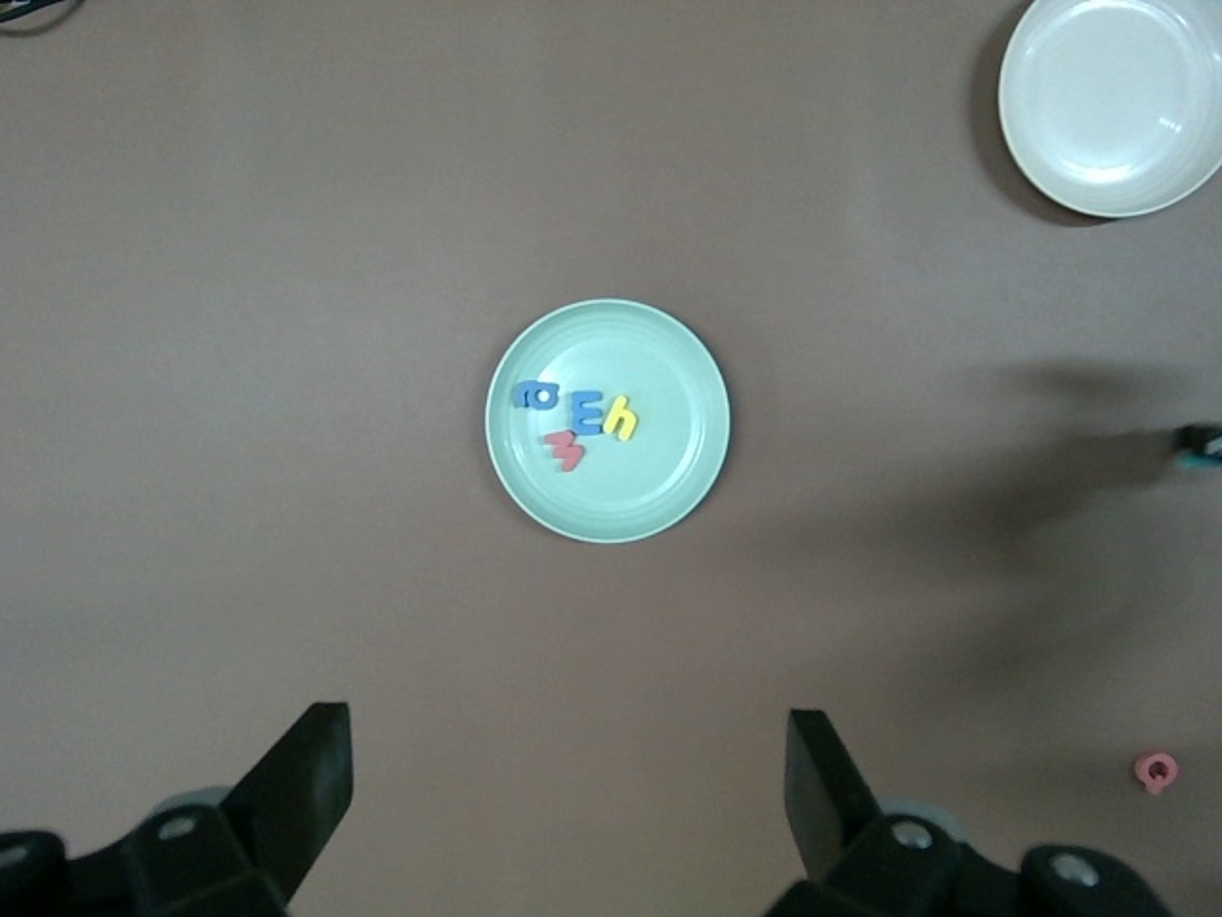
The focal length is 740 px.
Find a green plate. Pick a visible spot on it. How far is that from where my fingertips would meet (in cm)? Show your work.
Where the fingertips would meet: pixel (570, 746), depth ≈ 16.4 cm
Green plate: pixel (634, 486), depth ≈ 62.9 cm
Forward = object depth − fingertip depth = 62.9 − 16.4 = 46.5 cm
Right of the fingertips ≈ 2.5 cm
Down from the fingertips ≈ -4.6 cm
Total distance = √(forward² + right² + down²) = √(46.5² + 2.5² + (-4.6)²) = 46.8 cm
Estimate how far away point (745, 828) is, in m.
0.673
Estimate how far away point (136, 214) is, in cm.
61.3
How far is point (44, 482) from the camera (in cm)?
63.6
